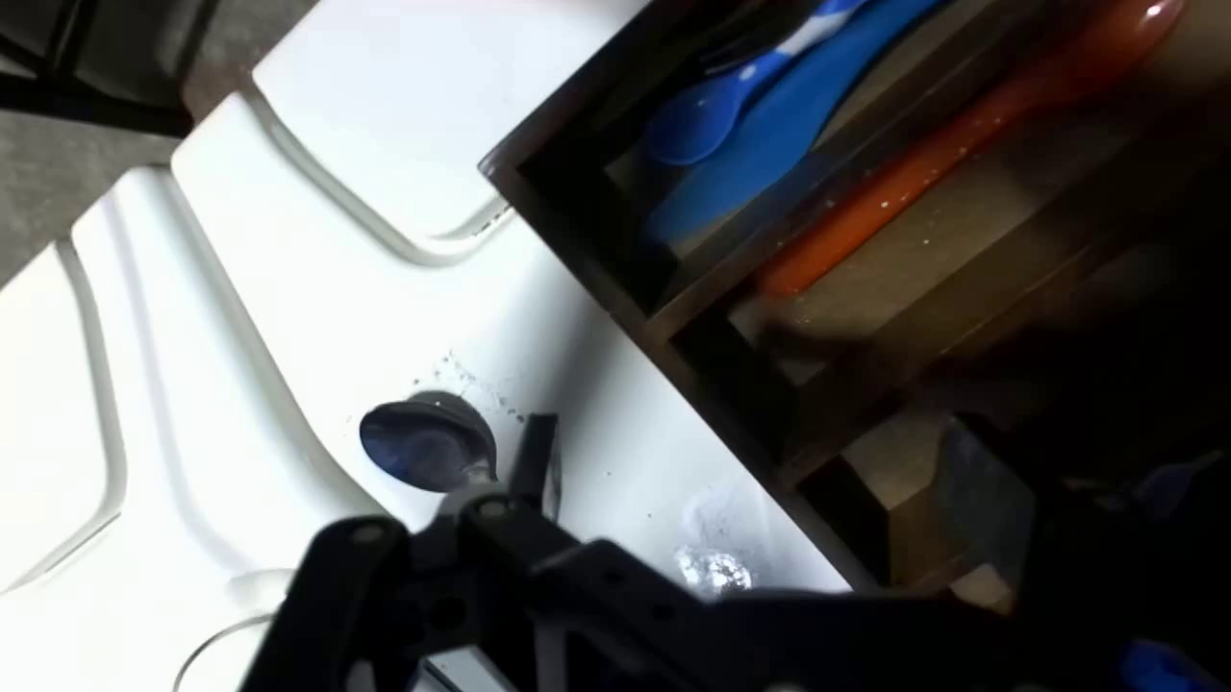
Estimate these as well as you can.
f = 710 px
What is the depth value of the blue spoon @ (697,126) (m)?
0.23 meters.
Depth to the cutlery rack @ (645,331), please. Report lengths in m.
0.22 meters.
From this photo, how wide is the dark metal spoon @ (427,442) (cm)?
5 centimeters.
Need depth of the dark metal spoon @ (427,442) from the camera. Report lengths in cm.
27 centimeters.
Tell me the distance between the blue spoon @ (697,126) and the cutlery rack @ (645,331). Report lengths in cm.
7 centimeters.
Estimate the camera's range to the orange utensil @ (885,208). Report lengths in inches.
10 inches.
